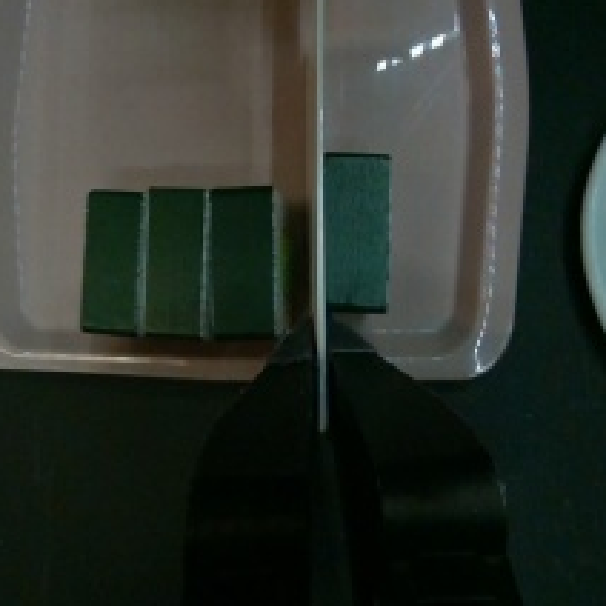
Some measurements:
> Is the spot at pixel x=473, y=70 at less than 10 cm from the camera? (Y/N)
N
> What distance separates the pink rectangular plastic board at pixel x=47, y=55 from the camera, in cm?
24.1 cm
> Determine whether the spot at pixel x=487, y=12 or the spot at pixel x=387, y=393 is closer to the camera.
the spot at pixel x=387, y=393
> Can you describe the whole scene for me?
Seen from above in dim light, a shiny pale pink tray sits on a dark surface with green rectangular blocks in it. A black gripper reaches in from the bottom, holding a thin upright blade, with three blocks in a row to its left and another to its right. The edge of a pale, rounded object shows at the far right.
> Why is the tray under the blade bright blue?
The tray isn't bright blue; it's a pale pink.
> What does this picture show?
A black gripper holds a thin blade over a pale pink tray with dark green blocks on both sides of the blade.
